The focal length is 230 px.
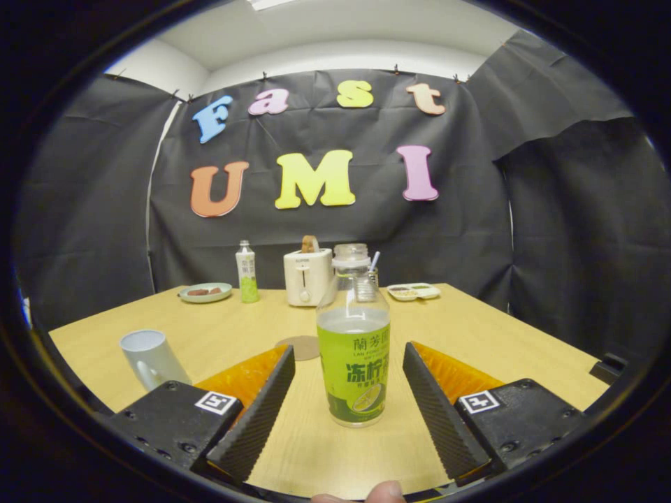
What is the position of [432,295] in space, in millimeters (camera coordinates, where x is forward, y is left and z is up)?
(614, -286, -151)

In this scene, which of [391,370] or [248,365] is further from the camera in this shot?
[391,370]

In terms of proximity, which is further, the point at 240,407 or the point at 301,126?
the point at 301,126

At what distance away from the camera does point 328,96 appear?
87.5 cm

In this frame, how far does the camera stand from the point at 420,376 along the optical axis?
0.328ft

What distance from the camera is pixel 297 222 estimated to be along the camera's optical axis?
0.918 metres

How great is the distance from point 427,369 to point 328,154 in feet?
3.221

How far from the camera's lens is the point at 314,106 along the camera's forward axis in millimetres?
885

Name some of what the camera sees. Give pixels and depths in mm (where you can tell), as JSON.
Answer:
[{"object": "white toaster", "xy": [307, 276], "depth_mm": 600}, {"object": "white cup", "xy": [151, 358]}, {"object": "green plate", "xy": [205, 292]}, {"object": "round brown coaster", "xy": [300, 347], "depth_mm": 370}, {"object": "white divided dish", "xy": [414, 291], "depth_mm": 655}, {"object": "clear juice bottle", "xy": [354, 346]}]

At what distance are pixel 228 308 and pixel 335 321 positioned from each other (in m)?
0.569

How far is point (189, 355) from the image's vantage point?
297mm

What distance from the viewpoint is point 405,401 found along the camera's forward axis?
19.8cm

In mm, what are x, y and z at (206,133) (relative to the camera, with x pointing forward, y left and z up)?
(915, 727, 744)

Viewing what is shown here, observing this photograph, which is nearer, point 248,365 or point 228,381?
point 228,381

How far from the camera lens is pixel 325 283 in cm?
61.8

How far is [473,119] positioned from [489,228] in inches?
25.94

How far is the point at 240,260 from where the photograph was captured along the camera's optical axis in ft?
2.165

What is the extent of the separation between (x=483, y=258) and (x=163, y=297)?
1.332 metres
